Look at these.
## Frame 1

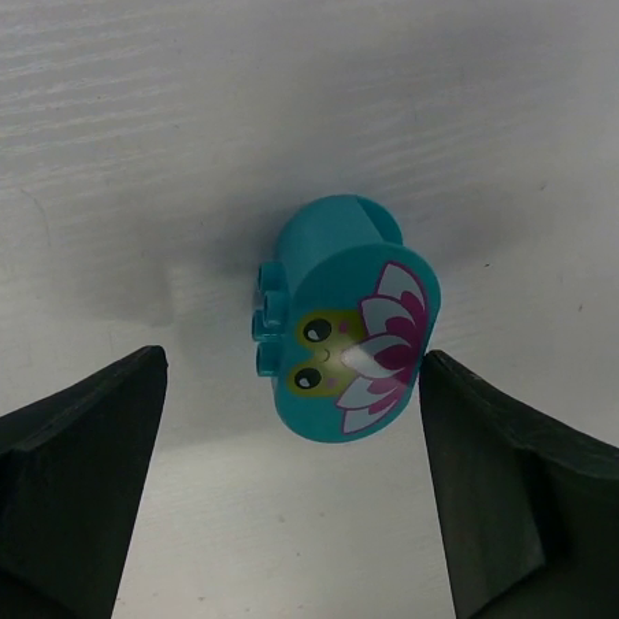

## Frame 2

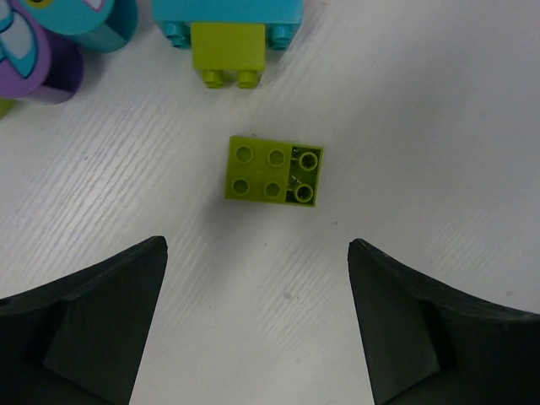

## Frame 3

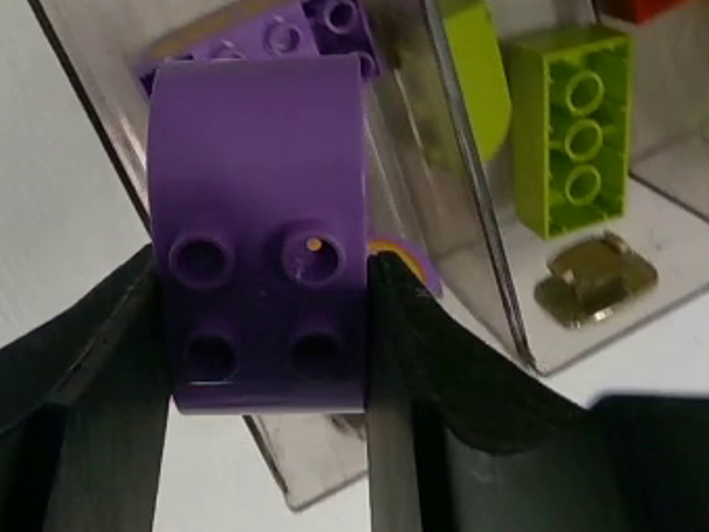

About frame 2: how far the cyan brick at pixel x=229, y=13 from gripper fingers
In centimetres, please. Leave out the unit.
9.9
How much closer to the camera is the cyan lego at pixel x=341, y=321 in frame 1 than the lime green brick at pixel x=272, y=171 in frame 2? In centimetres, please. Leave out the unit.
3.8
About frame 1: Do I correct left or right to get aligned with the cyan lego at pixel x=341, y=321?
right
